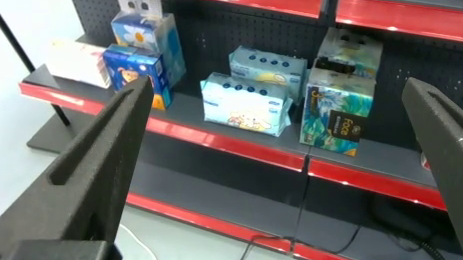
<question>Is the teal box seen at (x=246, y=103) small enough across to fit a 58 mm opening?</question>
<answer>no</answer>
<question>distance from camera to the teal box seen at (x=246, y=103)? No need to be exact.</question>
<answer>763 mm</answer>
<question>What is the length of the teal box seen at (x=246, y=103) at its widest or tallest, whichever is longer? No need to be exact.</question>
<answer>206 mm</answer>
